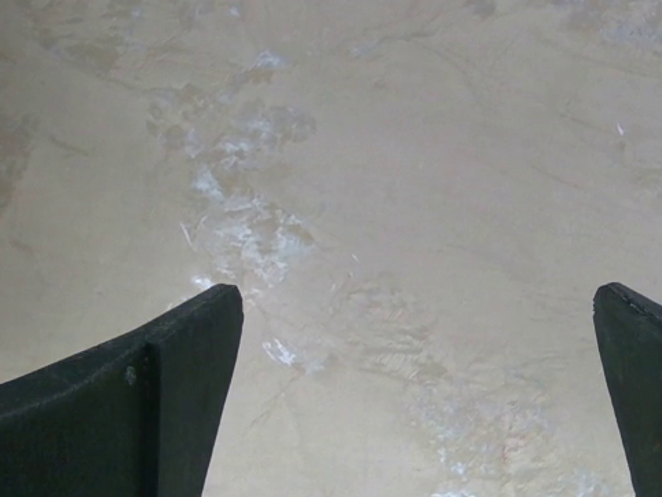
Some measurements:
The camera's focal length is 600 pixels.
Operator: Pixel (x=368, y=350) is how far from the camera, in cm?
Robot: around 41.5 centimetres
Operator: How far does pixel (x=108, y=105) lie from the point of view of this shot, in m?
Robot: around 0.468 metres
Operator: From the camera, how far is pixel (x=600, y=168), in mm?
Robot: around 393 millimetres
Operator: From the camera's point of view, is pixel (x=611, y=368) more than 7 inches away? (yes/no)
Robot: no
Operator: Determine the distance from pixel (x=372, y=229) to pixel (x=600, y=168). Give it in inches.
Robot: around 6.6 inches
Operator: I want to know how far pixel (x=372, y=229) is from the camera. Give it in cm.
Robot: around 42.1 centimetres
